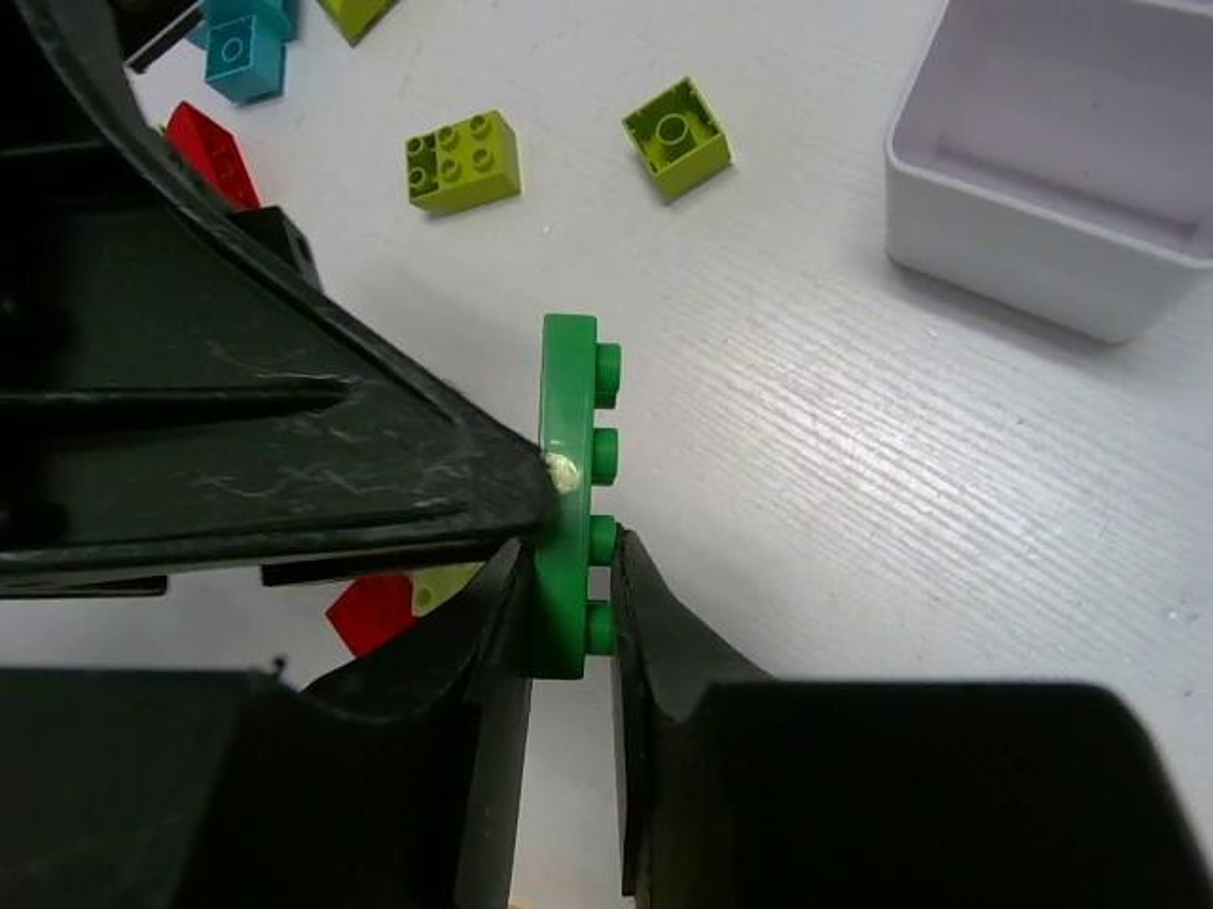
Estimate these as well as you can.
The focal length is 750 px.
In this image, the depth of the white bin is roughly 24.3 cm.
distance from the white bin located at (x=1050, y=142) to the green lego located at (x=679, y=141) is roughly 13.0 cm
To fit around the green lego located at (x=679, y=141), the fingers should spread 3.2 cm.
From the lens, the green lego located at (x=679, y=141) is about 29.2 cm away.
